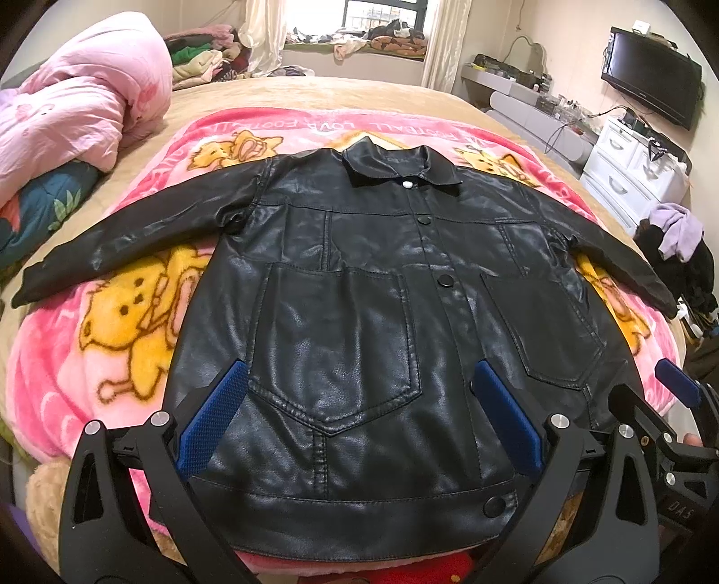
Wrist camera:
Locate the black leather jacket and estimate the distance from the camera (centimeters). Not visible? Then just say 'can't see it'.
(360,288), 24 cm

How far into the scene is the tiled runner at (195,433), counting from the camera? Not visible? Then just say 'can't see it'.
can't see it

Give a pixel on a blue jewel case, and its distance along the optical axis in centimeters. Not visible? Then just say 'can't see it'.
can't see it

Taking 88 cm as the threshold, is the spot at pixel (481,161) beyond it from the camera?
no

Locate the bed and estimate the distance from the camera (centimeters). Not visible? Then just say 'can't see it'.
(279,92), 95 cm

